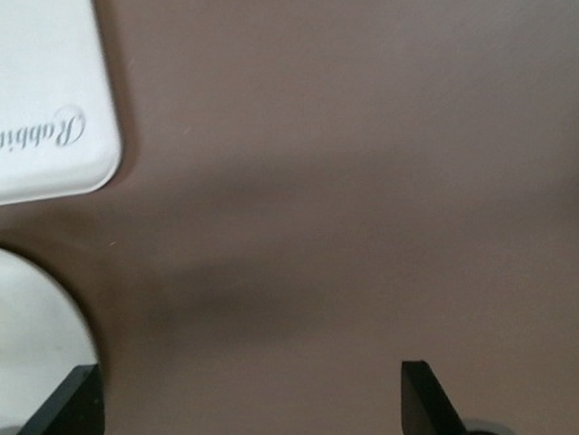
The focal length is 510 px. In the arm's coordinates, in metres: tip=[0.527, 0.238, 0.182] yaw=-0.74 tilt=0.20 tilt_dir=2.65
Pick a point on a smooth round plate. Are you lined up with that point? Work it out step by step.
Smooth round plate: pixel (37, 329)
Going straight down, the gripper lands at: (321, 230)
Gap right in the image ≈ -0.218 m
Gap up in the image ≈ -0.085 m
Image right, in the arm's axes = (cos(yaw), sin(yaw)) = (cos(-0.74), sin(-0.74)) = (0.738, -0.674)
Image up, in the arm's axes = (-sin(yaw), cos(yaw)) = (0.674, 0.738)
Move = gap right * image right + gap up * image up = -0.218 * (0.738, -0.674) + (-0.085) * (0.674, 0.738) = (-0.218, 0.084) m
New position = tip + move = (0.527, 0.238) + (-0.218, 0.084) = (0.309, 0.322) m
Length of the move = sqrt((-0.218)^2 + 0.084^2) = 0.234 m
Lined up (within 0.02 m)? 0.234 >= 0.02, so no
